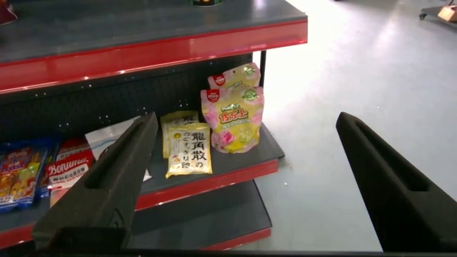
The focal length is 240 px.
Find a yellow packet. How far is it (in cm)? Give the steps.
Pixel: (189, 160)
Opposite edges: (170, 151), (210, 149)
Size in the image = √((210 - 170)² + (151 - 149)²) = 40 px
Actual size ≈ 12.1 cm
Distance from the camera = focal length · actual size / size in the image = 240 · 12.1 / 40 = 72.6 cm
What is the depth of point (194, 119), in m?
0.818
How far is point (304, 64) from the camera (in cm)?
216.8
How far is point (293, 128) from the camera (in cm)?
165.2
